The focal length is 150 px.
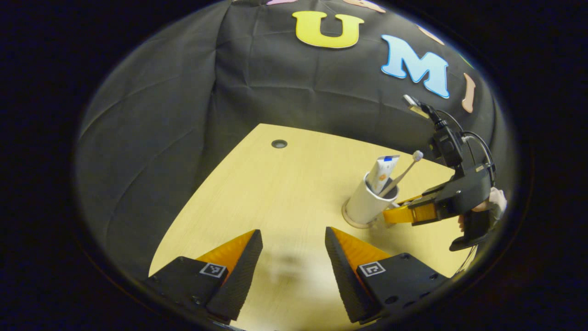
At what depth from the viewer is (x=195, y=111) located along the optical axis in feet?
2.030

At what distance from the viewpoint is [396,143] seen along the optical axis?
675 millimetres

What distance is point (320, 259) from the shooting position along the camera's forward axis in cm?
24.3

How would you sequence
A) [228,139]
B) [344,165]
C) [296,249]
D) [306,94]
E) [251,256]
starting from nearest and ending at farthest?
[251,256]
[296,249]
[344,165]
[306,94]
[228,139]

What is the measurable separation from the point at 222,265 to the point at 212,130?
979 millimetres

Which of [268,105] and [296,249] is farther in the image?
[268,105]

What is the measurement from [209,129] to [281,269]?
94.0 centimetres

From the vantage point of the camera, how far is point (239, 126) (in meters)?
0.850

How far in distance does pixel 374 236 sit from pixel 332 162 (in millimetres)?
309

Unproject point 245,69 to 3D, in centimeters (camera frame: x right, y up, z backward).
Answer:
(-26.3, 59.4, -58.4)

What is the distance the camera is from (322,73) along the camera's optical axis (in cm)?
54.6

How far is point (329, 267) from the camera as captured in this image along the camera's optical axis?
0.743 ft

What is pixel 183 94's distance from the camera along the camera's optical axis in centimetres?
48.6

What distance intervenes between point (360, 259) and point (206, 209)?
361mm

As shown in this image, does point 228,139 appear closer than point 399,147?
No

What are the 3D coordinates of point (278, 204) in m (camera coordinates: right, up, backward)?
(-0.040, -0.101, -0.350)

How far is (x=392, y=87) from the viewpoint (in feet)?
1.600

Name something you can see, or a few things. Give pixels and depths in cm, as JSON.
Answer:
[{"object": "round coaster", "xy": [350, 220], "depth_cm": 31.6}, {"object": "cup", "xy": [365, 206], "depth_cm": 26.5}]
